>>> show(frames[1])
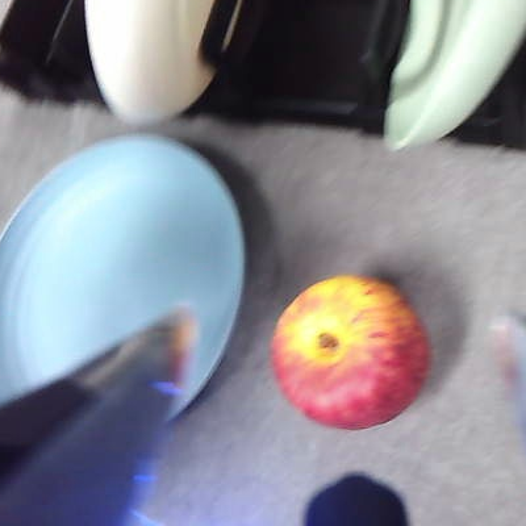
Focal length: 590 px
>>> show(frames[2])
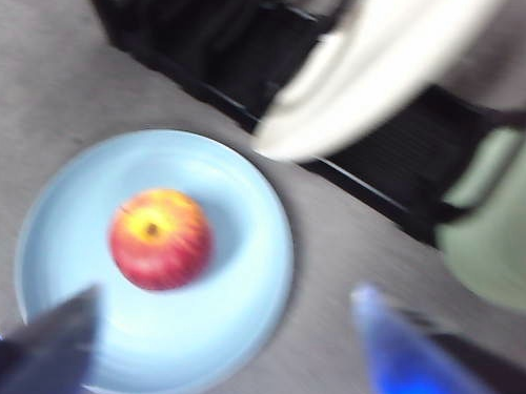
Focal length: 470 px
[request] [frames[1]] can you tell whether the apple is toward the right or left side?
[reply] right
